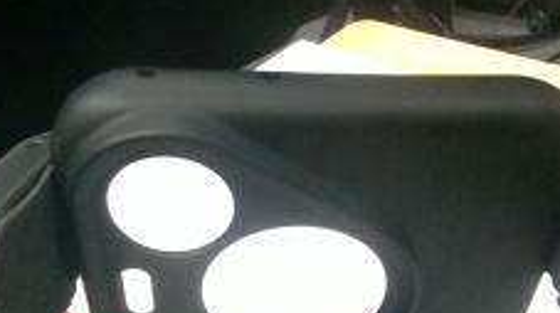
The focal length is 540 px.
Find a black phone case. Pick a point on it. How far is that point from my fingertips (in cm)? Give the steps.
Where the fingertips would meet: pixel (295, 158), depth ~ 11.2 cm
Black phone case: pixel (324, 240), depth ~ 8.1 cm
Ahead = object depth - fingertip depth = 8.1 - 11.2 = -3.1 cm
Right of the fingertips ~ 0.2 cm
Down from the fingertips ~ 1.1 cm
Straight-line distance = sqrt(ahead**2 + right**2 + down**2) = sqrt((-3.1)**2 + 0.2**2 + 1.1**2) = 3.3 cm
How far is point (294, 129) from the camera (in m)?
0.07
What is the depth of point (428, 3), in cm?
154.1
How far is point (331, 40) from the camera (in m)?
0.62
